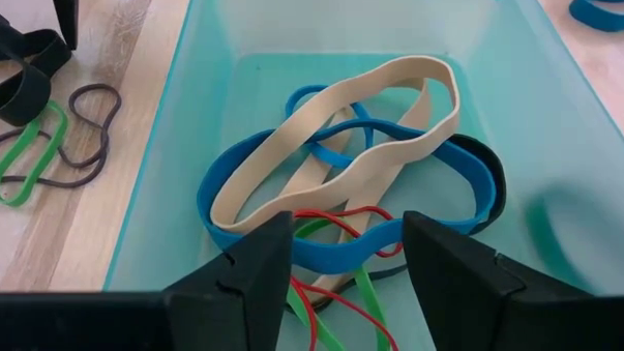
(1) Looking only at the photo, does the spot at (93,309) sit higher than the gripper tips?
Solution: No.
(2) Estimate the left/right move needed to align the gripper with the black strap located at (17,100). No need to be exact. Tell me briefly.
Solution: 18 cm to the left or so.
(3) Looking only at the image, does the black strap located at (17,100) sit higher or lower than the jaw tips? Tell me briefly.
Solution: In the image, the black strap located at (17,100) appears higher than the jaw tips.
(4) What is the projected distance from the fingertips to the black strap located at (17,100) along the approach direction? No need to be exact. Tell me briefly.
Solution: I'd say 10 cm.
